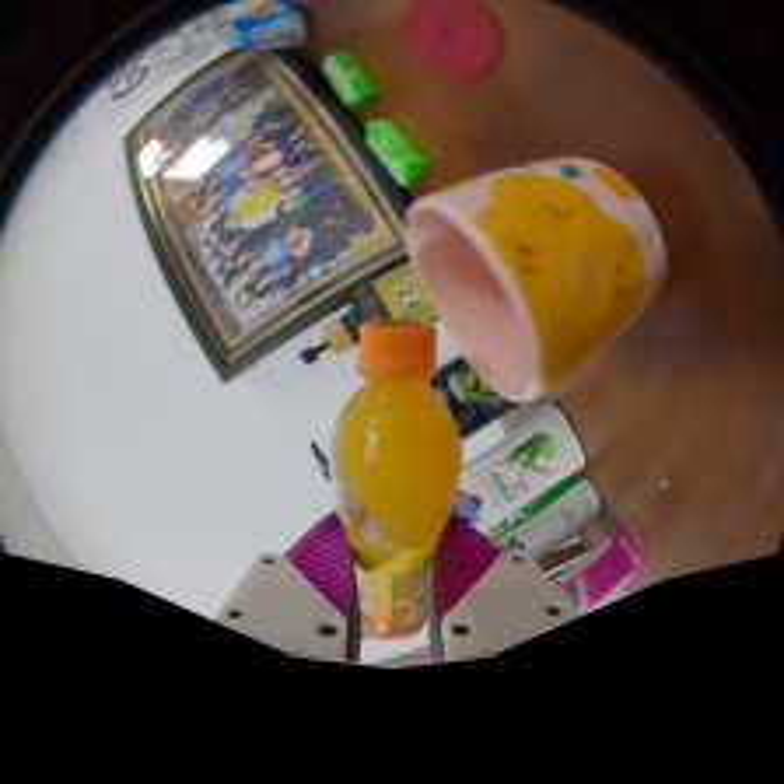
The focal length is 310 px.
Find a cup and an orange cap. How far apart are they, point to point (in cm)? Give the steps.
Cup: at (544, 274), depth ≈ 7.5 cm
Orange cap: at (400, 348), depth ≈ 8.8 cm
Difference across the image ≈ 4.6 cm
Depth difference = 8.8 - 7.5 = 1.3 cm
Straight-line distance = √(difference across the image² + depth difference²) = √(4.6² + 1.3²) = 4.8 cm
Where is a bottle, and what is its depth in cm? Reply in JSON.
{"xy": [393, 474], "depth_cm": 8.8}
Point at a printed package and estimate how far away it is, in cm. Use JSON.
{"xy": [533, 463], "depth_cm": 27.3}
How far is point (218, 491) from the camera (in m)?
0.51
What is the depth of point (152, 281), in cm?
38.1
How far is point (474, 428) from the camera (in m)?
0.29
